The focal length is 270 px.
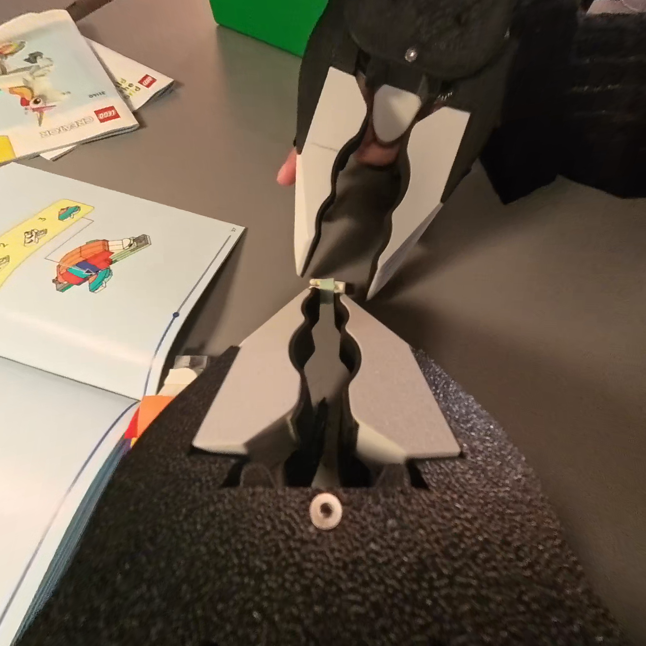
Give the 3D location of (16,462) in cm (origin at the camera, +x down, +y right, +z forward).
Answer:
(5.8, -12.8, 11.3)

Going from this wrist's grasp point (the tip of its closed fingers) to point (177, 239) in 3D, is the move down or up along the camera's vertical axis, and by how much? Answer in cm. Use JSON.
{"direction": "up", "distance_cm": 3.8}

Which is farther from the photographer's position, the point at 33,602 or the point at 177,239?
the point at 177,239

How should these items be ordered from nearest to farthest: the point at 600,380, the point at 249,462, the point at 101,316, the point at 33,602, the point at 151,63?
the point at 249,462 → the point at 33,602 → the point at 101,316 → the point at 600,380 → the point at 151,63

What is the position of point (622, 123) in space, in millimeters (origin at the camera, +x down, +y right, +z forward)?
(-146, 220, 199)

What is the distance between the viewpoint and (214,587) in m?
0.041

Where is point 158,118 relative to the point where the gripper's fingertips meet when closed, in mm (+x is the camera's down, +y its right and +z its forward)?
(-155, -137, 74)

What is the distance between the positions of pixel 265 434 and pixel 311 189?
12.7 cm

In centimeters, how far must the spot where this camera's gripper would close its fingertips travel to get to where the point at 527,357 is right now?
13.3

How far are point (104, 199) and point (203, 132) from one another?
0.319 feet

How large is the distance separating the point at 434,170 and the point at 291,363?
0.405 ft

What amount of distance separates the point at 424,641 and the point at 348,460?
103mm

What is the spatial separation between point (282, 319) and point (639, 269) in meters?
0.276

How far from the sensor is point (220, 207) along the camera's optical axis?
19.4cm

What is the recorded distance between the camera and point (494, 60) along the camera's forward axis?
0.412ft

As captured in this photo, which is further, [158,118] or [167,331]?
[158,118]

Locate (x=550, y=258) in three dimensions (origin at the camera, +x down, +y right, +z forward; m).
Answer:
(-0.048, 0.170, 0.202)

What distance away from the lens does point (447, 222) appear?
0.207 metres

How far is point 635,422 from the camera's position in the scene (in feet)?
0.514

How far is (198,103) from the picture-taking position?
0.783 ft

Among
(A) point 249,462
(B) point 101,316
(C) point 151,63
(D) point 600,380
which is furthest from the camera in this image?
(C) point 151,63

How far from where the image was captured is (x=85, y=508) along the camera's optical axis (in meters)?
0.113

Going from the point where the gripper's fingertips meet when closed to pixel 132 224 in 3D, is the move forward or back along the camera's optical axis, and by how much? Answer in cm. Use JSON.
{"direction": "forward", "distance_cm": 2.3}

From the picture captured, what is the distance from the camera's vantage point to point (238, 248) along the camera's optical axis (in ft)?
0.595

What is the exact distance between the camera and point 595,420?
0.510ft

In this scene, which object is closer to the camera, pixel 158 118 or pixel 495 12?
pixel 495 12

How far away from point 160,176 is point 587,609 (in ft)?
0.893
